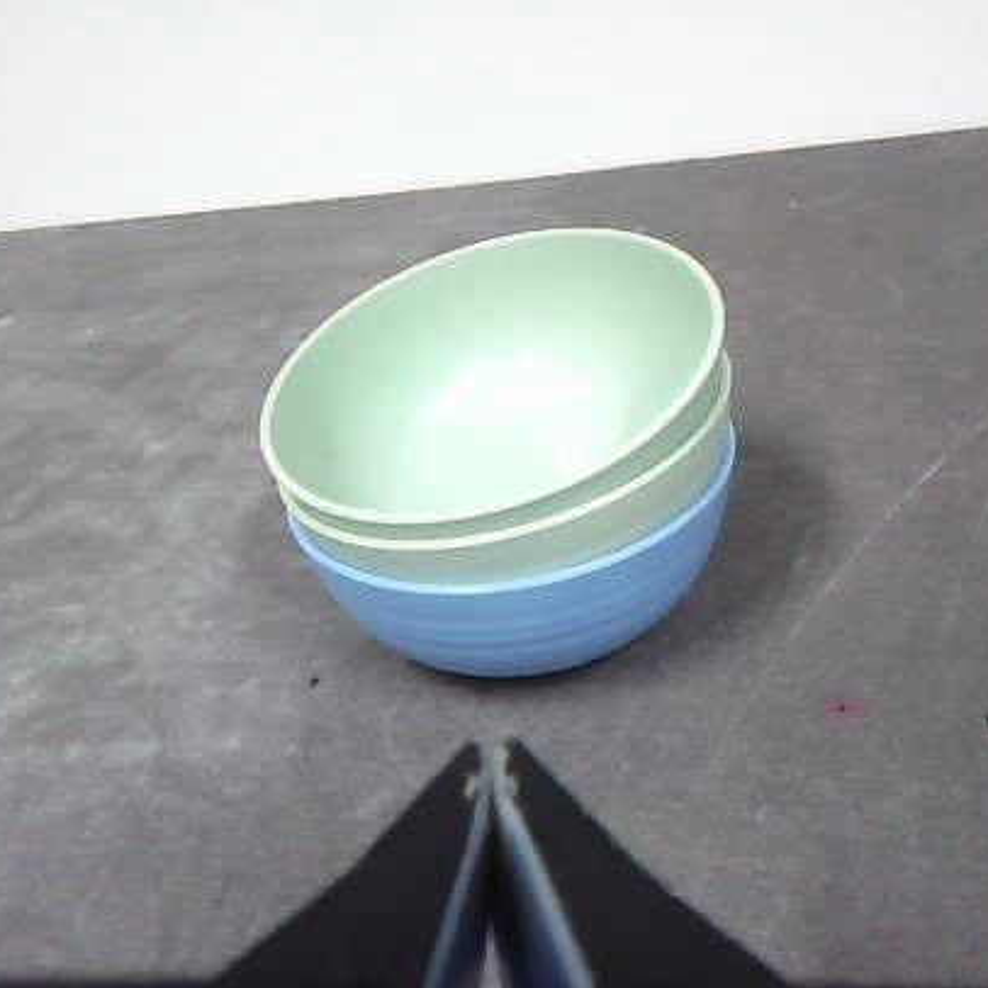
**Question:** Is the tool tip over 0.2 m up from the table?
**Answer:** no

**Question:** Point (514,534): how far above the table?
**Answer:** approximately 0.069 m

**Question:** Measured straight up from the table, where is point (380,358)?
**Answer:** approximately 0.070 m

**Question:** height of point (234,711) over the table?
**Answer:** approximately 0.000 m

